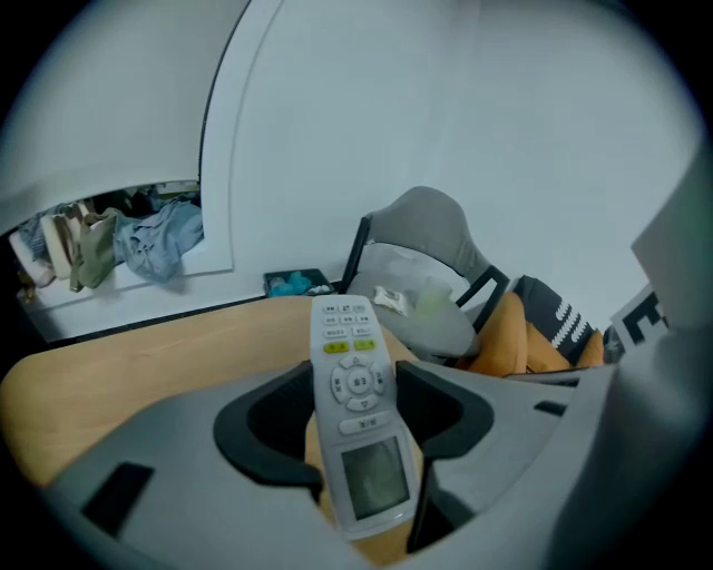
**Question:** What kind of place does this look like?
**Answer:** An indoor room with white walls

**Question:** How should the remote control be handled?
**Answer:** Hold its sides gently, avoiding the buttons and screen

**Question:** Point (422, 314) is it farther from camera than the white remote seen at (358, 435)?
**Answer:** Yes.

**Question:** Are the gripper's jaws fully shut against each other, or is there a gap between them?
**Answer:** There's a gap between them

